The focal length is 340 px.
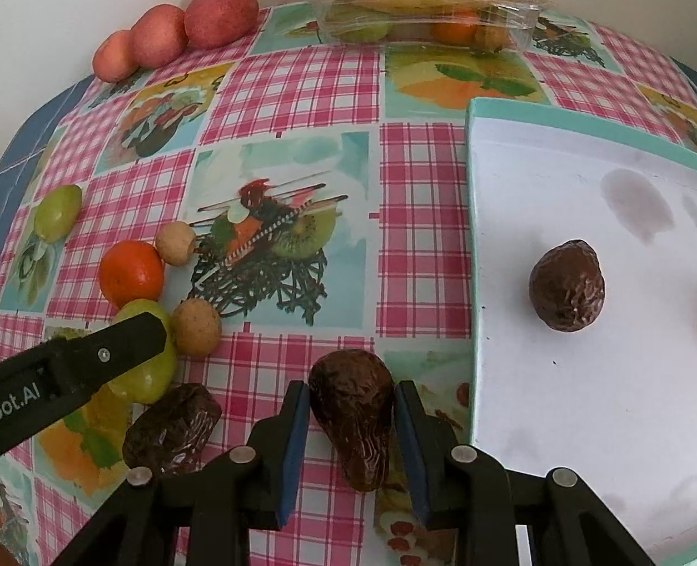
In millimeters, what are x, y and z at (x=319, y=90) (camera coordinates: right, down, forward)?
(-19, -133, 207)

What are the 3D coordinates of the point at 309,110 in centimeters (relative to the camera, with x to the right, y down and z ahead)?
(-2.5, -11.2, 20.0)

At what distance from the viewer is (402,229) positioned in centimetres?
16.5

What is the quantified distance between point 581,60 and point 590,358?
0.903 feet

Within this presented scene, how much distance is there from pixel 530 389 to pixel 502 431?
0.071 feet

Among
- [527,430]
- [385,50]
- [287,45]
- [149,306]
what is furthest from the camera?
[287,45]

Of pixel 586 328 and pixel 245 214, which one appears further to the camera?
pixel 245 214

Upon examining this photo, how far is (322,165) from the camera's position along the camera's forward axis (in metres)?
0.184

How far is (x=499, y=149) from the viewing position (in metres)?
0.165

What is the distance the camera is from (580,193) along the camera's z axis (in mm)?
150

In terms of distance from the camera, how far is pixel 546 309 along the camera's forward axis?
11.5 centimetres

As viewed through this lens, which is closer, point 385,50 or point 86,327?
point 86,327

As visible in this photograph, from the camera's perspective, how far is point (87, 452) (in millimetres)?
143

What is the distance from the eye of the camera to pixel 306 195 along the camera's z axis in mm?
179

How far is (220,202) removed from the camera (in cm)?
18.7

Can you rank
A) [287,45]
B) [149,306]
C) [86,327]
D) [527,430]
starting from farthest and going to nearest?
1. [287,45]
2. [86,327]
3. [149,306]
4. [527,430]

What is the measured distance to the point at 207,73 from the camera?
0.249m

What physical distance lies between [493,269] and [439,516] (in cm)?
11.2

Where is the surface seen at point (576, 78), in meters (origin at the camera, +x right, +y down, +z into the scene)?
(0.183, -0.170, 0.193)

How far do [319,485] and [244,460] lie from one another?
0.073 meters

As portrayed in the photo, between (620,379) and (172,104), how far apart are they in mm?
362

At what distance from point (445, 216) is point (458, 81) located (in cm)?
11.3
